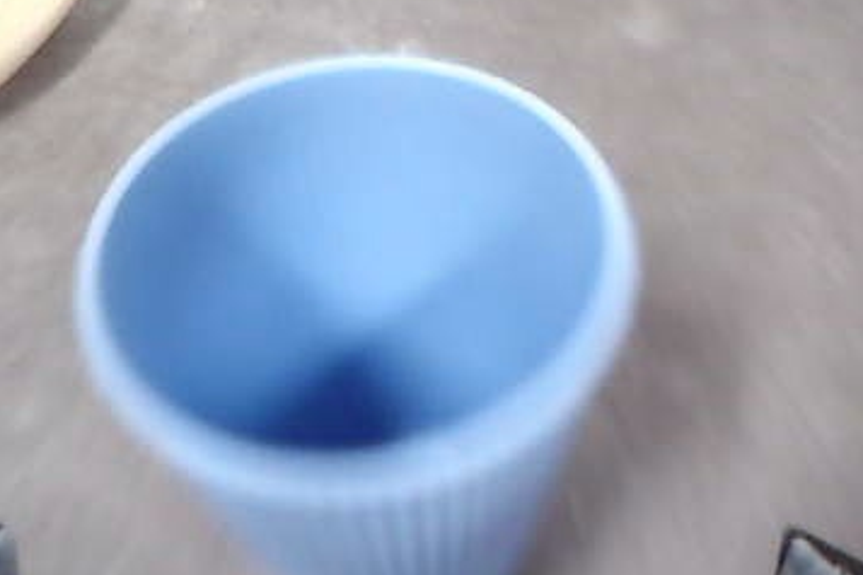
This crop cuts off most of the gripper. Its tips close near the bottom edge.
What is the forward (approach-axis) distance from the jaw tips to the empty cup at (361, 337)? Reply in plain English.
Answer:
The empty cup at (361, 337) is 8.9 cm ahead.
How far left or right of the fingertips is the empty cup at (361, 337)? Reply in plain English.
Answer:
Roughly 0.8 cm left.
